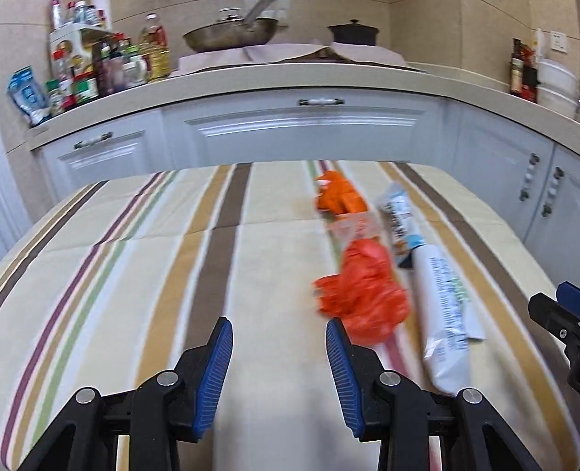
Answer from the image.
<question>Pixel column 263, row 123 — depth? A rough figure will do.</question>
<answer>26 in.</answer>
<question>Distance of the dark pot at column 353, row 33 from camera < 70 in? Return a boolean.</question>
<answer>True</answer>
<question>What distance is the wok at column 229, row 35 from the camera at? A rough figure will do.</question>
<answer>26 in.</answer>
<question>The striped tablecloth at column 96, row 281 is how far from the camera? A rough figure will do.</question>
<answer>10 in.</answer>
<question>Distance of the long white packet at column 442, row 301 relative to the orange wrapper at column 337, row 194? A rough figure will do.</question>
<answer>6 in.</answer>
<question>what depth is the orange wrapper at column 337, row 194 at
A rough figure will do.</question>
<answer>12 in.</answer>
